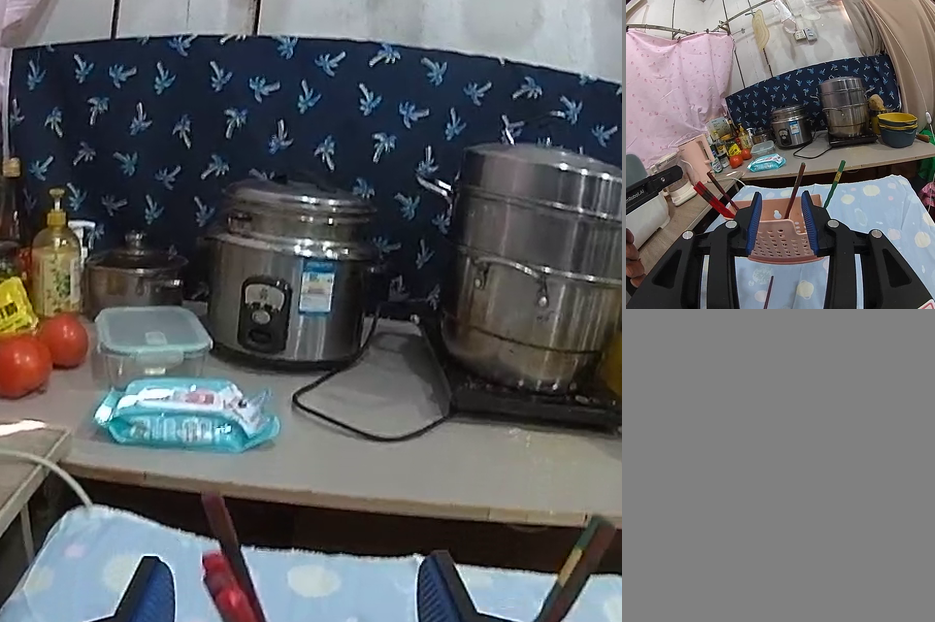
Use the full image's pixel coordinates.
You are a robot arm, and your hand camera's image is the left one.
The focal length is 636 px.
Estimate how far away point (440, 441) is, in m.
0.767
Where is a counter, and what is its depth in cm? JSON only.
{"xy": [498, 476], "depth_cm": 70.2}
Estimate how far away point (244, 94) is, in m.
1.032
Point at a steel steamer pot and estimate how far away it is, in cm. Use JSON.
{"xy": [550, 264], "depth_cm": 75.2}
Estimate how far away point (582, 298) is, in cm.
76.4
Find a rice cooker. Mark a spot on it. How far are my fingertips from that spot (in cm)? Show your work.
Where the fingertips would meet: at (291, 566), depth: about 13.1 cm
Rice cooker: at (292, 285), depth: about 86.4 cm
Forward = object depth - fingertip depth = 86.4 - 13.1 = 73.3 cm
Right of the fingertips: about 0.0 cm
Down from the fingertips: about -19.4 cm
Distance = sqrt(forward^2 + right^2 + down^2) = sqrt(73.3^2 + 0.0^2 + (-19.4)^2) = 75.8 cm
